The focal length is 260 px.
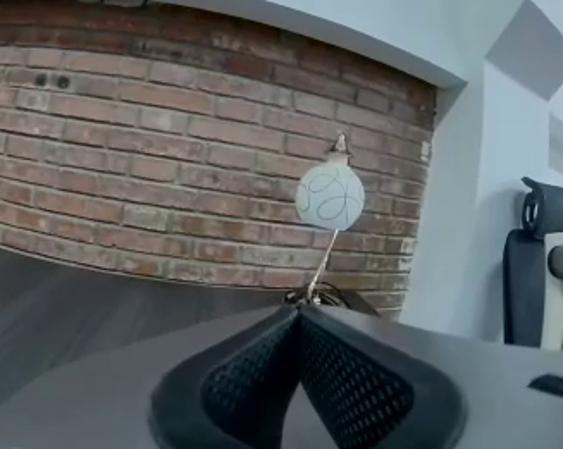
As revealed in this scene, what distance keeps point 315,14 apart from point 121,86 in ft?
1.605

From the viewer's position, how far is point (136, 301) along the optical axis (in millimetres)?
510

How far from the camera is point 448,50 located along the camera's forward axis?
0.535m

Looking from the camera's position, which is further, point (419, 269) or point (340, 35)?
point (419, 269)

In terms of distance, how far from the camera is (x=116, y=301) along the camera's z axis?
48.8 cm

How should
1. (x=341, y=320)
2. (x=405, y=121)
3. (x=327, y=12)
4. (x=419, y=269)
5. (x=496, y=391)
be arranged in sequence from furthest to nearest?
(x=419, y=269) > (x=405, y=121) > (x=327, y=12) > (x=341, y=320) > (x=496, y=391)

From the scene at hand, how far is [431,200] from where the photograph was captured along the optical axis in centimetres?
73.6

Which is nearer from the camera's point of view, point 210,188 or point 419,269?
point 210,188

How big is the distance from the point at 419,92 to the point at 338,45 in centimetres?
32.6

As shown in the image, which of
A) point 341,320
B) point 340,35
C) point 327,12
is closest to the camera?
point 341,320

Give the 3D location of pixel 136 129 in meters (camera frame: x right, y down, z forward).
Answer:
(-0.349, -0.215, 0.552)

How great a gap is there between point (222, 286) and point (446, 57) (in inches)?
34.15

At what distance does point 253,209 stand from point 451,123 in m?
0.635

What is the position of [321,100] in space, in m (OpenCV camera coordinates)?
(0.103, -0.327, 0.629)

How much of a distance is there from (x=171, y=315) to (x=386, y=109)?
2.486 feet

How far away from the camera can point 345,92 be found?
0.637 meters

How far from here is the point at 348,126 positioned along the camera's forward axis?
66.0 cm

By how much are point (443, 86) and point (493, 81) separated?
0.151 m

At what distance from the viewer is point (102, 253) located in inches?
23.24

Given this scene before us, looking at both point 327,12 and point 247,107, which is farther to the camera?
point 247,107

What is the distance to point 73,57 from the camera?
47.4 centimetres

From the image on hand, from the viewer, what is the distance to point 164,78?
53.8cm

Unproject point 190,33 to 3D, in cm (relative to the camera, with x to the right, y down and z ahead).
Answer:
(-23.7, -46.5, 52.3)
